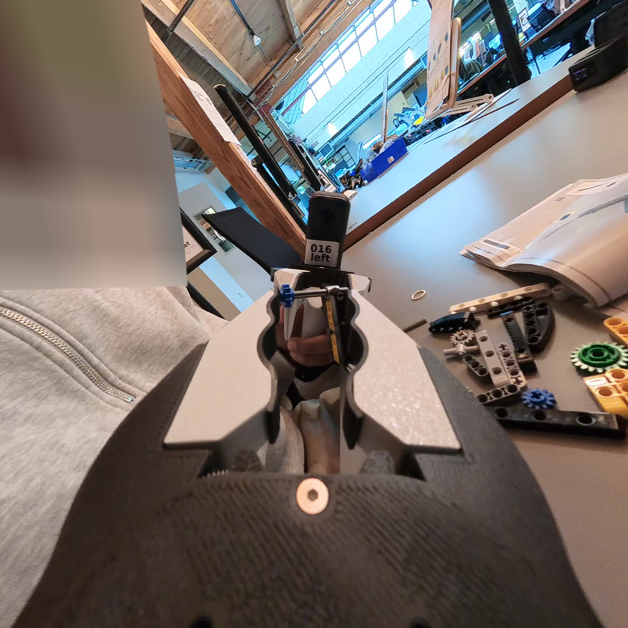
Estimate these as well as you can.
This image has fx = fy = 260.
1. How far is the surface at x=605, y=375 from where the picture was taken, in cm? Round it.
13
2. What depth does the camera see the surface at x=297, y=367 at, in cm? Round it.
30
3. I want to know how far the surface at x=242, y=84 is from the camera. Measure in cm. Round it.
435
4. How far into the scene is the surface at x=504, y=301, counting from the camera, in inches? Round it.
8
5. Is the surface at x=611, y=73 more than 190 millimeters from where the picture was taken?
Yes.
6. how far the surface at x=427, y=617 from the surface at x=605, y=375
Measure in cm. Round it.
15
